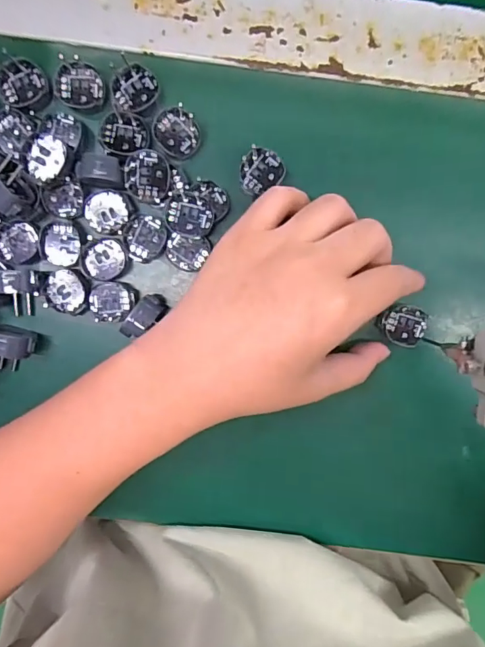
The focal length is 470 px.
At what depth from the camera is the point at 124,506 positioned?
0.297 m

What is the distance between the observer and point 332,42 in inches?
11.11

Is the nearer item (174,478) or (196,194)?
(196,194)

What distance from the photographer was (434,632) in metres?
0.277

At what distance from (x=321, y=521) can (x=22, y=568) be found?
0.656 ft

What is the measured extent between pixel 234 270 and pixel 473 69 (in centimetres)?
19.3

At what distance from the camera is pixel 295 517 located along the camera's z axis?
0.343 metres

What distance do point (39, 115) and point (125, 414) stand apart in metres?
0.182

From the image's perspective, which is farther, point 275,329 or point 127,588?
point 127,588

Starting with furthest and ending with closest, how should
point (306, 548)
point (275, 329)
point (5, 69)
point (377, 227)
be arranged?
point (306, 548) → point (5, 69) → point (377, 227) → point (275, 329)

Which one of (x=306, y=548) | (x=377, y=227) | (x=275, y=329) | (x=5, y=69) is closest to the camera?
(x=275, y=329)

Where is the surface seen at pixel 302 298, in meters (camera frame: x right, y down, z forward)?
(0.029, -0.012, 0.223)

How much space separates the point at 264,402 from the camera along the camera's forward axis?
0.775 ft

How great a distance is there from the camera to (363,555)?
13.60 inches

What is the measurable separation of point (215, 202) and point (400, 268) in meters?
0.114

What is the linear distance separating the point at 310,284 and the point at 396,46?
166 millimetres

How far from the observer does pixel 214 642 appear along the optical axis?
24.3cm

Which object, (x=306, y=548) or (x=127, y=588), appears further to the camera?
(x=306, y=548)

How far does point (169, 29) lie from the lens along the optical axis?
0.926ft

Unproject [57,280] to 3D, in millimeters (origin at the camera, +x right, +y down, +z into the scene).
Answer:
(-114, -26, 290)

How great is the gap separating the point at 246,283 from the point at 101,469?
0.390ft

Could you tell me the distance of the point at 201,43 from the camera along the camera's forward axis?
28.2cm

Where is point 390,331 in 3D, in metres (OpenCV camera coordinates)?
(0.092, 0.005, 0.291)
